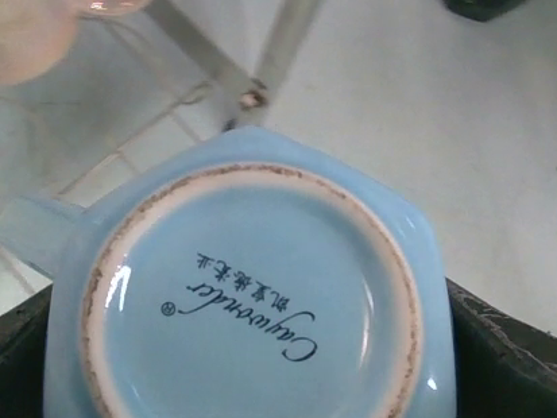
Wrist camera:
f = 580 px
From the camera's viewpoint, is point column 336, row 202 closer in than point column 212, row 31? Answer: yes
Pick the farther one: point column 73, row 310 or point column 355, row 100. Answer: point column 355, row 100
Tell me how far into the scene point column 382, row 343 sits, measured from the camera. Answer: 8.2 centimeters
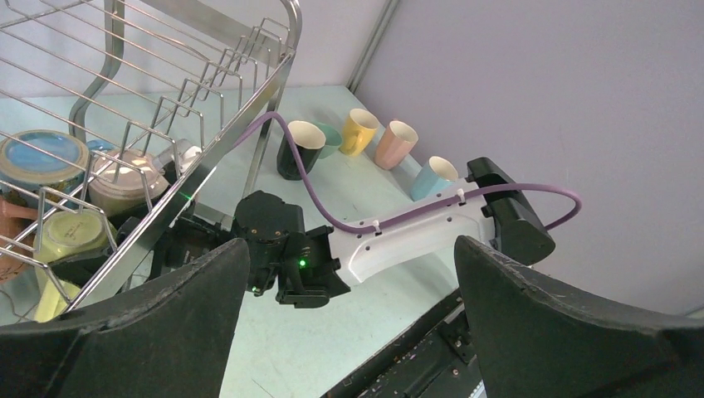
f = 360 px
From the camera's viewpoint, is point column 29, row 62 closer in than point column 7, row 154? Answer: no
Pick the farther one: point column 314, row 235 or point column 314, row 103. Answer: point column 314, row 103
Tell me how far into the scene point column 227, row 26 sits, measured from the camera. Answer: 36.6 centimeters
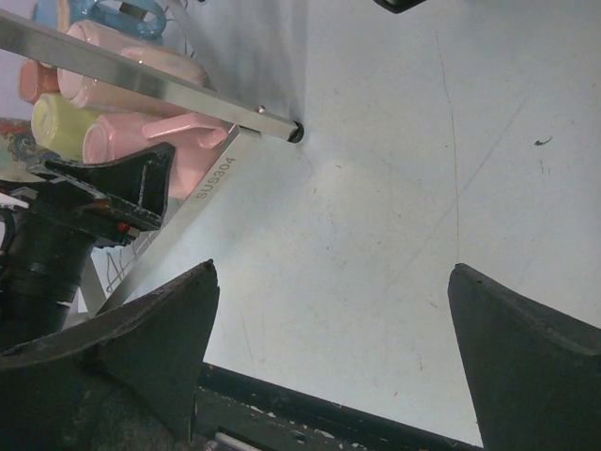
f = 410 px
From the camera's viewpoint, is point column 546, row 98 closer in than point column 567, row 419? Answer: no
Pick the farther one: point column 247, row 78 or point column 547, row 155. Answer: point column 247, row 78
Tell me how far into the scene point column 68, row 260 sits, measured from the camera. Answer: 32.3 centimeters
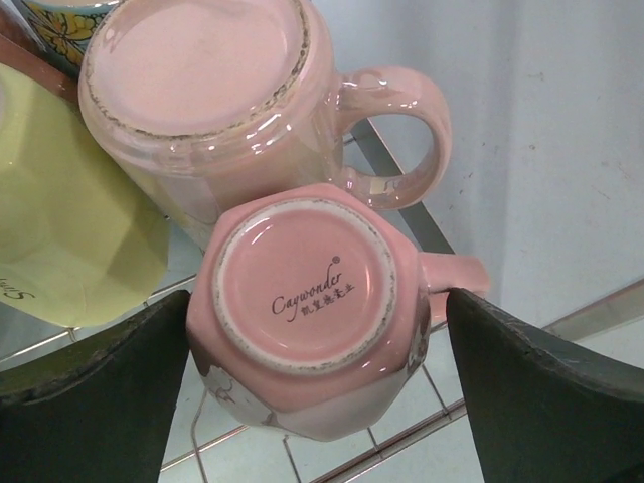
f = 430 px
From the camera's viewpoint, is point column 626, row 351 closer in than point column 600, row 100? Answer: yes
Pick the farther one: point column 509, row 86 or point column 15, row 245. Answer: point column 509, row 86
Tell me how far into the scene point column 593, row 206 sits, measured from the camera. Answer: 30.5 centimeters
